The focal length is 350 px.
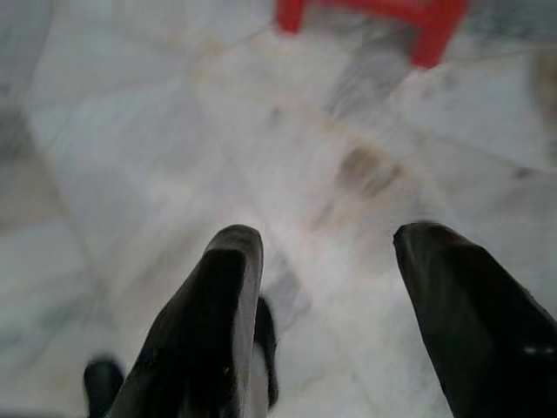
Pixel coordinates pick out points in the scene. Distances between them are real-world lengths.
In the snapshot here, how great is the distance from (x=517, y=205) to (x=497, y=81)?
29.9cm

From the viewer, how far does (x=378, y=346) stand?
0.607 metres

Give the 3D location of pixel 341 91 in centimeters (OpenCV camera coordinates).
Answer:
(12.9, -22.5, 70.6)

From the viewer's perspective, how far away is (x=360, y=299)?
620mm

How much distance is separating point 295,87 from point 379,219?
0.311 meters

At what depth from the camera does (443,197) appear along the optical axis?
0.671 m

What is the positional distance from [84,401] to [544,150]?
107.6 cm

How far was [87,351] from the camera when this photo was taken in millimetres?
626

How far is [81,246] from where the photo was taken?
26.03 inches

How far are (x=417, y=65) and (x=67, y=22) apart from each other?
0.801m

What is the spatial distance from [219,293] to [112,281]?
665 mm

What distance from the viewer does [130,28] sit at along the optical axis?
80.7 centimetres

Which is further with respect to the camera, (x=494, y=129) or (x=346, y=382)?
(x=494, y=129)

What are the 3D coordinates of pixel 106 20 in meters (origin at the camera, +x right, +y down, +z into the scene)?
(-0.397, -0.427, 0.818)

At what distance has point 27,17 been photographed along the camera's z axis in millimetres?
828

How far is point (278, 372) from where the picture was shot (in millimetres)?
608

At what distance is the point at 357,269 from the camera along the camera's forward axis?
2.068ft

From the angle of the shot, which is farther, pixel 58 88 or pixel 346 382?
pixel 58 88

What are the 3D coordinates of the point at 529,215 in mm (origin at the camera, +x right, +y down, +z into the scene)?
(537, 25, 746)

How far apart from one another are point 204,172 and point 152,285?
23.0 cm
